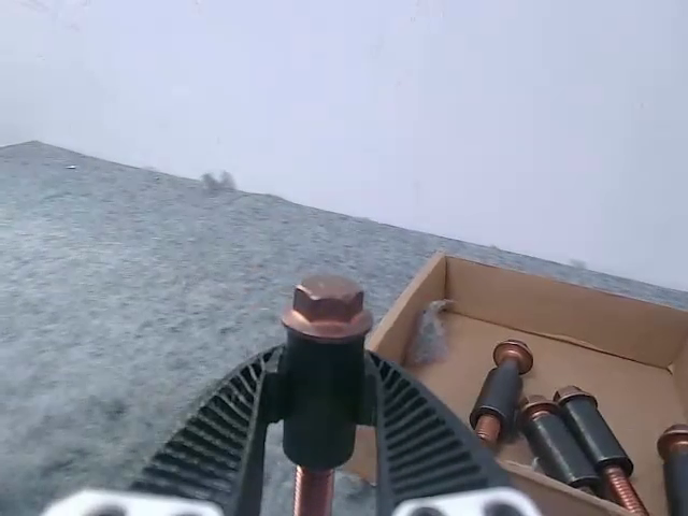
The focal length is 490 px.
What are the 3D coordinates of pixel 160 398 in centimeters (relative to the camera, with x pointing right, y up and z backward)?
(-9.3, -7.4, -25.4)

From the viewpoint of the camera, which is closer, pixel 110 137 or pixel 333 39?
pixel 333 39

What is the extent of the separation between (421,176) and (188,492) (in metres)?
0.413

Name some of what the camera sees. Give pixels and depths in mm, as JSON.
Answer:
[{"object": "black sleeve", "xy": [320, 419], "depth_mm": 117}, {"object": "copper bolt", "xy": [327, 305], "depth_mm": 110}]

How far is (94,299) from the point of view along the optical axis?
1.120 feet

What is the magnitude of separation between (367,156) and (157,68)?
263mm

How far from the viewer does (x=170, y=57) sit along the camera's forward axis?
531 mm

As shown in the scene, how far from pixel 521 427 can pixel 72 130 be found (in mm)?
643

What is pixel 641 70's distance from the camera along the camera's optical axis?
1.166ft

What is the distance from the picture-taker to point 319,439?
0.119 m

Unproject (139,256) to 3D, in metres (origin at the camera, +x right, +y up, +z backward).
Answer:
(-0.165, -0.001, -0.402)

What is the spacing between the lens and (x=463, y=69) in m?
0.409

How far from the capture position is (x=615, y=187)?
15.53 inches

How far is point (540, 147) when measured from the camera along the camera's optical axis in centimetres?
40.7

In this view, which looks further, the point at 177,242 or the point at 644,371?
the point at 177,242

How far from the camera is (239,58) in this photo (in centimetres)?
49.6

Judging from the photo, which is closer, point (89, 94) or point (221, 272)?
point (221, 272)

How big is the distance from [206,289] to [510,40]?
305 millimetres
